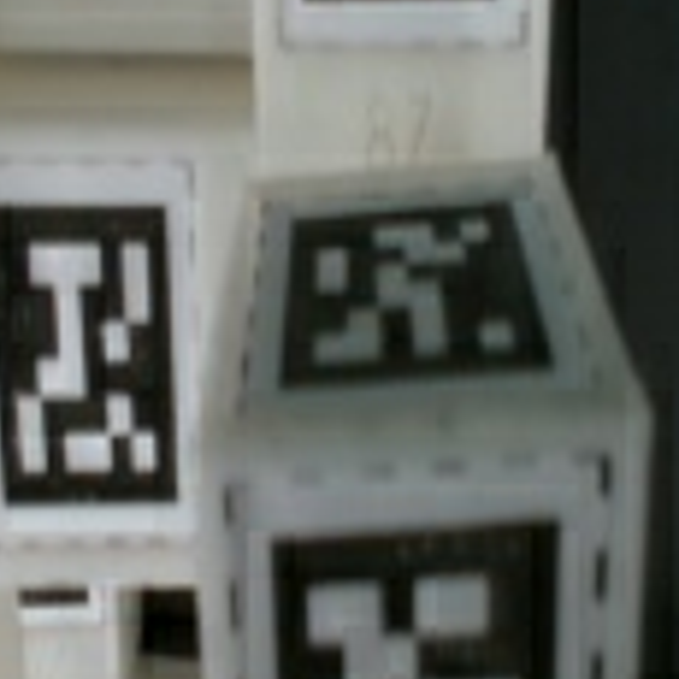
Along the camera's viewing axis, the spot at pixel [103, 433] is 11 cm out.
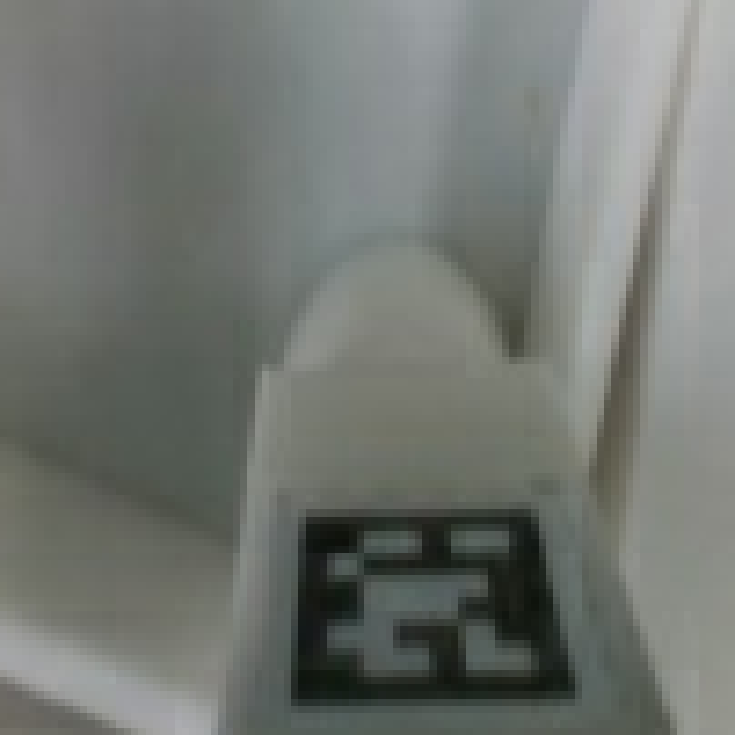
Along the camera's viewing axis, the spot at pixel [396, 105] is 14 cm out.
